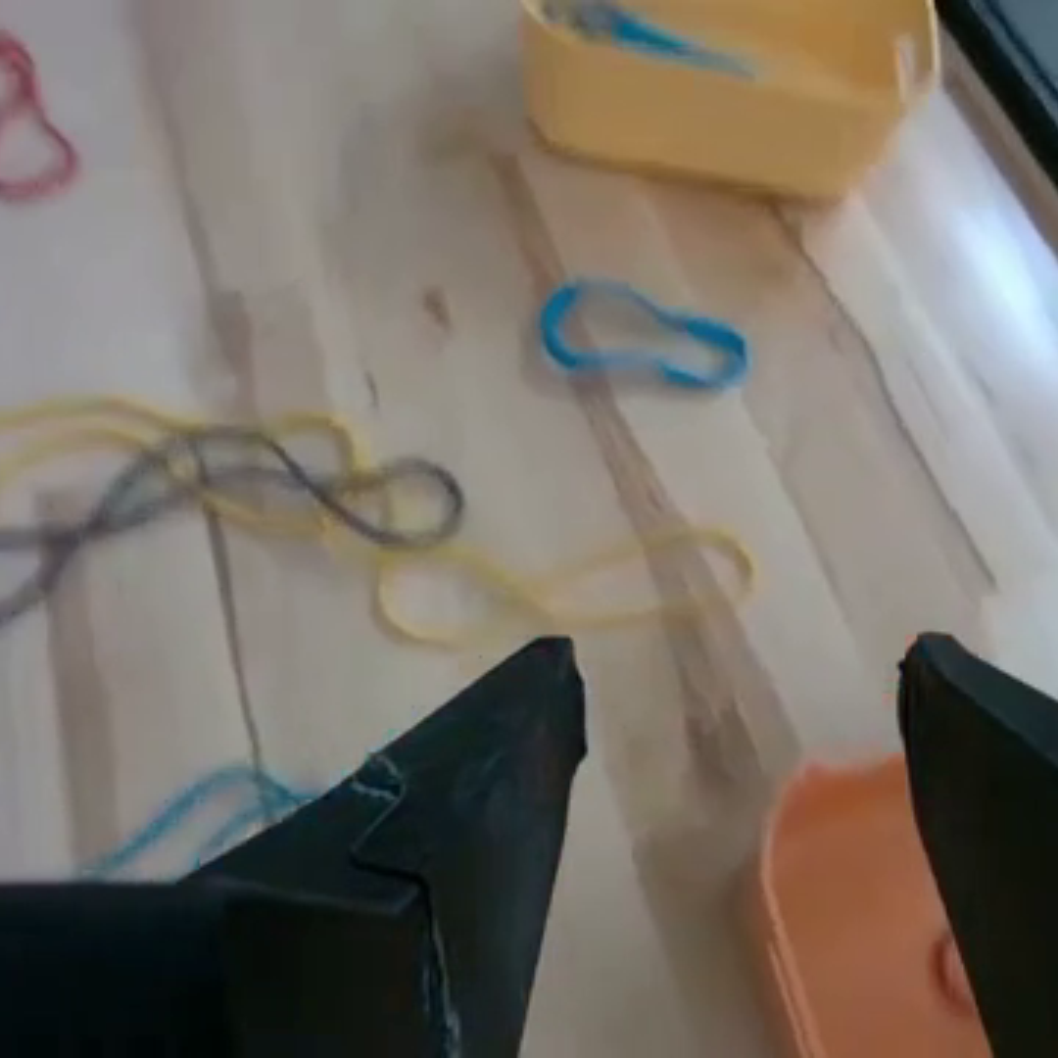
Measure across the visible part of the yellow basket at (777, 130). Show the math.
Physical span ≈ 14.0 cm
Edges: (527, 99), (915, 99)
Span in pixels = 915 - 527 = 388 px
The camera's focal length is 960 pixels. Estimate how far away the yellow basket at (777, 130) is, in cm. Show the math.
Depth = focal length · physical span / span in pixels = 960 · 14.0 / 388 = 34.6 cm
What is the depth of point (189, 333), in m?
0.305
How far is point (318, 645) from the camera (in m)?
0.267
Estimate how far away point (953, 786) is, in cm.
9.1
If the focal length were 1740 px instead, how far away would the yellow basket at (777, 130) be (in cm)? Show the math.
Depth = focal length · physical span / span in pixels = 1740 · 14.0 / 388 = 62.8 cm
